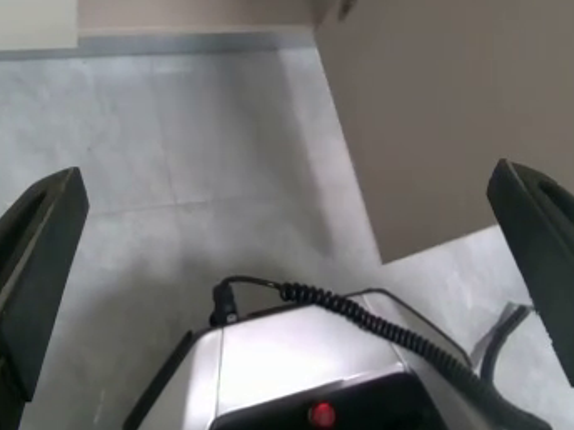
<question>What's the z-distance of the spot at [130, 70] from the camera, in inches?</question>
<answer>35.0 inches</answer>
<question>Nearer to camera: the spot at [115, 285], or the spot at [518, 314]?</question>
<answer>The spot at [115, 285]</answer>
<question>The spot at [181, 245] from the spot at [130, 70], distance, in inches?</question>
<answer>12.1 inches</answer>
<question>For this image, determine the depth of the spot at [277, 130]. Answer in inches.</question>
<answer>38.0 inches</answer>
